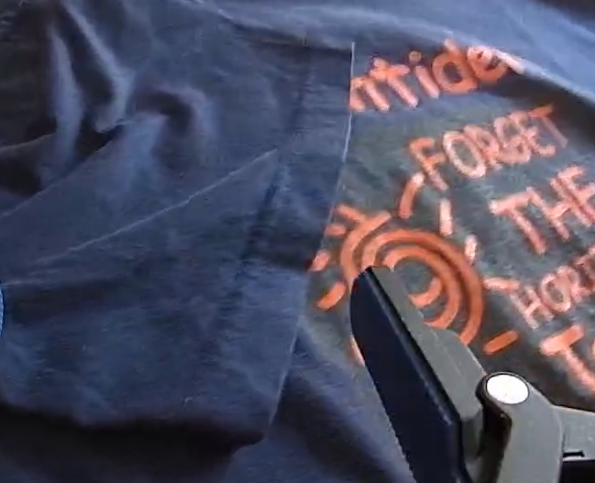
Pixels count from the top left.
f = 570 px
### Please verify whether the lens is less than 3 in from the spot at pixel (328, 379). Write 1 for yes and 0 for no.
0

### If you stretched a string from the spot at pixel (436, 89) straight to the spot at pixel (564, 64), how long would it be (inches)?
4.3 in

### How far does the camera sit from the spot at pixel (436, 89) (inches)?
10.2 in

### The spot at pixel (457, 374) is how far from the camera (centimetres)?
8.7 cm

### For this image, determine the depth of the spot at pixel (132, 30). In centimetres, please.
21.9 cm

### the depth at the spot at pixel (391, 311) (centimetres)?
10.3 cm

